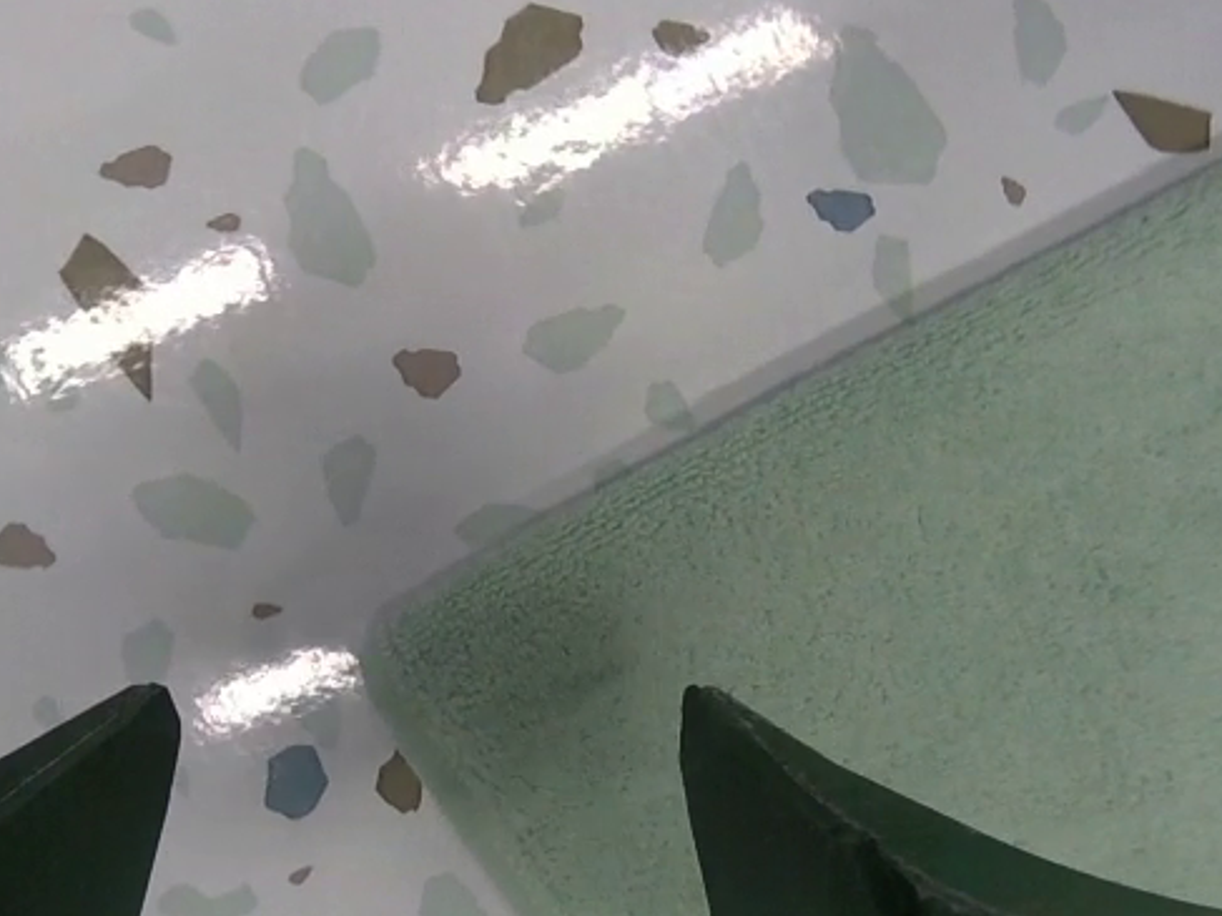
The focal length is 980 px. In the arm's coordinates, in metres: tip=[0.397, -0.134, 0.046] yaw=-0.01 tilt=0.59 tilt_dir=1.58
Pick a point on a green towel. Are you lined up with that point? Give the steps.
Green towel: pixel (972, 558)
Where the gripper would land: (432, 634)
Offset right in the image ≈ 0.099 m
Offset up in the image ≈ 0.015 m
Image right, in the arm's axes = (cos(yaw), sin(yaw)) = (cos(-0.01), sin(-0.01)) = (1.000, -0.010)
Image up, in the arm's axes = (-sin(yaw), cos(yaw)) = (0.010, 1.000)
Move = offset right × image right + offset up × image up = 0.099 × (1.000, -0.010) + 0.015 × (0.010, 1.000) = (0.099, 0.014) m
Target = tip + move = (0.397, -0.134) + (0.099, 0.014) = (0.496, -0.120) m
Length of the move = √(0.099² + 0.014²) = 0.100 m
Lined up (within 0.02 m)? 0.100 ≥ 0.02, so no
